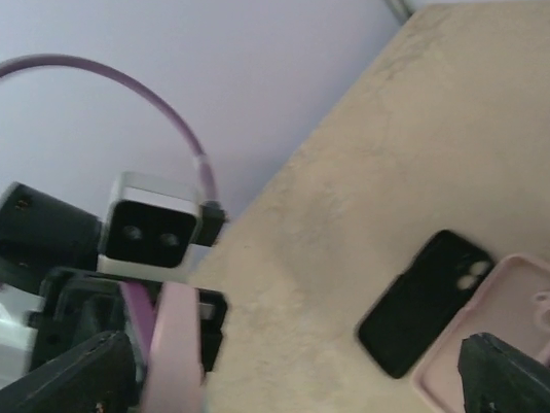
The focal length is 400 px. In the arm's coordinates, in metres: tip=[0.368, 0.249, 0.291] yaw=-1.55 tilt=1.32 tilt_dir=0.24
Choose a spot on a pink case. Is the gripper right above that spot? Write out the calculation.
Pink case: at (526, 295)
Spot straight below the gripper: below the image
Error right in the image: about 0.021 m
Error up in the image: about 0.148 m
Image right, in the arm's axes = (cos(yaw), sin(yaw)) = (cos(-1.55), sin(-1.55)) = (0.021, -1.000)
Image up, in the arm's axes = (-sin(yaw), cos(yaw)) = (1.000, 0.021)
Move = error right * image right + error up * image up = 0.021 * (0.021, -1.000) + 0.148 * (1.000, 0.021) = (0.148, -0.018) m
Goal = tip + move = (0.368, 0.249) + (0.148, -0.018) = (0.516, 0.231) m
Distance to move = sqrt(0.148^2 + (-0.018)^2) = 0.149 m
Lined up (within 0.02 m)? 0.149 >= 0.02, so no
